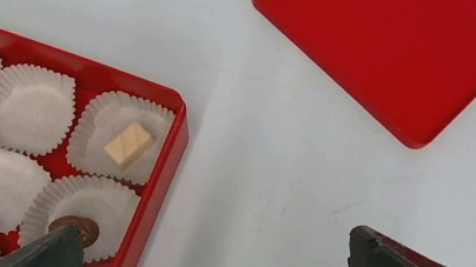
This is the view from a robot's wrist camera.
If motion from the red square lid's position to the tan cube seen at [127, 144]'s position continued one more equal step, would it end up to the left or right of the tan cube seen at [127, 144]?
left
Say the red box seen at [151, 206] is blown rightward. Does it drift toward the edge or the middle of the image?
the middle
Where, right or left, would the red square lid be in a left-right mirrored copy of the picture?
left
